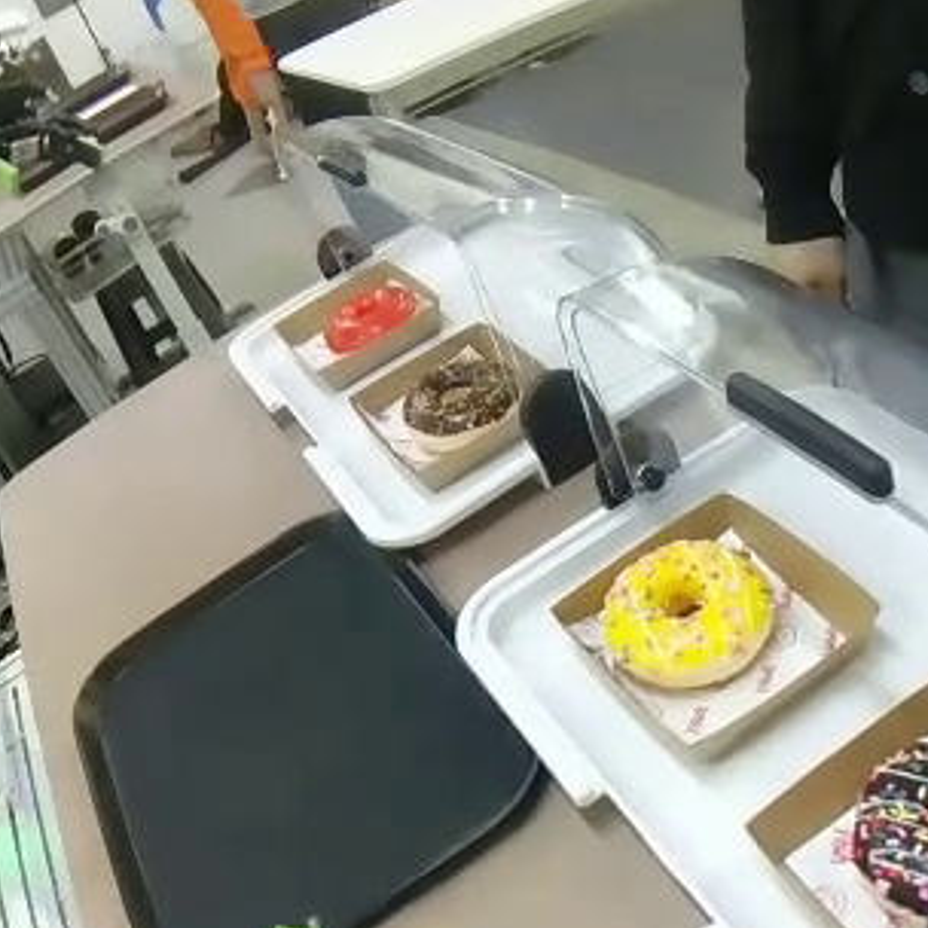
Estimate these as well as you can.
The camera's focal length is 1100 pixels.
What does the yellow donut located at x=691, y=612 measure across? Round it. 9 cm.
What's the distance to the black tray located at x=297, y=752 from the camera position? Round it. 65 cm.
